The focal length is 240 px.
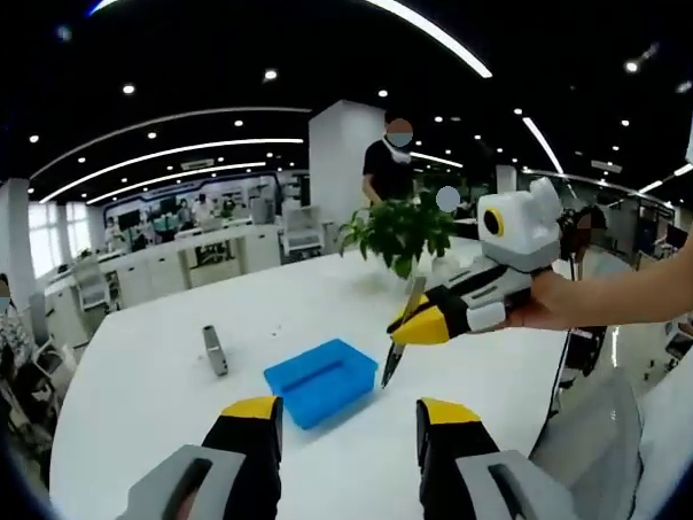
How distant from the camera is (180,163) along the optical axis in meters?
4.271

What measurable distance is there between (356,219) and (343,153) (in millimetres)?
2607

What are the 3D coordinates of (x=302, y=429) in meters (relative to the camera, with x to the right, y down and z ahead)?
(-0.070, 0.258, 0.301)

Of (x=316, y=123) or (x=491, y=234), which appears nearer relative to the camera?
(x=491, y=234)

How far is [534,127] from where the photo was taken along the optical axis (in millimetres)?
2714

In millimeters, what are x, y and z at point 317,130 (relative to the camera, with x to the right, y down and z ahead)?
(-479, -2116, 3521)

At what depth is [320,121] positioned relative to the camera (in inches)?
133.69

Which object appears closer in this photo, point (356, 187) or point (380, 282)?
point (380, 282)

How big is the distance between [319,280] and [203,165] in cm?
532.7

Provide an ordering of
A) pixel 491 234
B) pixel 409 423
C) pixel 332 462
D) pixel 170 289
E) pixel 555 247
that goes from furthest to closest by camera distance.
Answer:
pixel 170 289, pixel 409 423, pixel 332 462, pixel 491 234, pixel 555 247

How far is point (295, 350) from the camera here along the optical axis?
0.508 meters

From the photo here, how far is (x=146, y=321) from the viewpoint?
62.2 centimetres

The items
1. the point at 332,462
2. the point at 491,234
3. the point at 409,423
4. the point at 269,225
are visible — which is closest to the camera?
the point at 491,234

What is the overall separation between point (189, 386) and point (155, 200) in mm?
5522

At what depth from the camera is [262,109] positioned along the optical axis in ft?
10.145

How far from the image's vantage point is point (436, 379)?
395mm

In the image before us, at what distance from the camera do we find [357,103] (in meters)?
2.970

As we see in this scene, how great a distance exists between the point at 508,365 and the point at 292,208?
2.894 metres

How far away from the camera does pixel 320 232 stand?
2.967 metres

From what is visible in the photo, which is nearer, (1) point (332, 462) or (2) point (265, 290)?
(1) point (332, 462)

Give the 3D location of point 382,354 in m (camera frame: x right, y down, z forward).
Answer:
(0.077, 0.201, 0.487)

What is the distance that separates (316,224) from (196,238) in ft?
5.236

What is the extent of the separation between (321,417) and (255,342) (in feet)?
0.965
